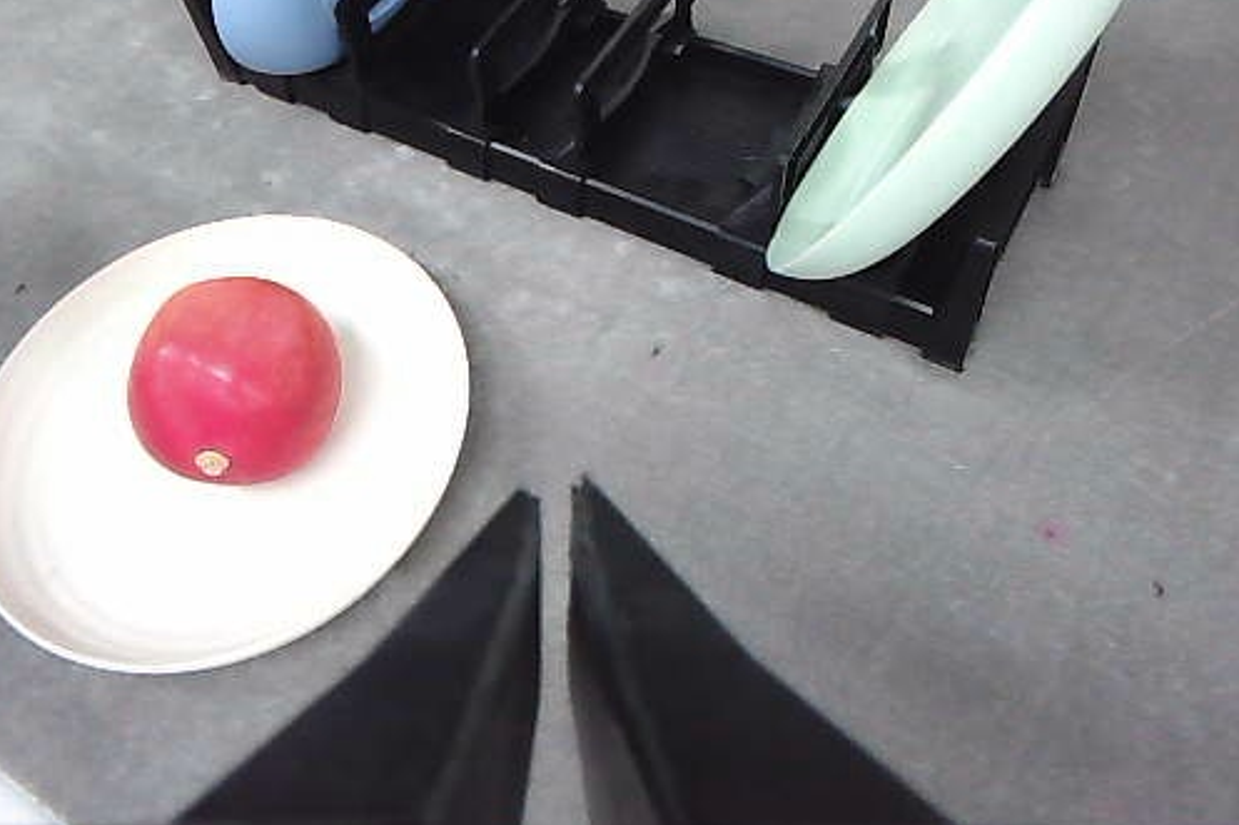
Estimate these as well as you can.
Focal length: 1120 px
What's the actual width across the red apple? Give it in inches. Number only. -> 3.0
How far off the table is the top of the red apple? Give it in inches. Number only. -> 2.7
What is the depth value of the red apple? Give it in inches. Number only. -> 16.1
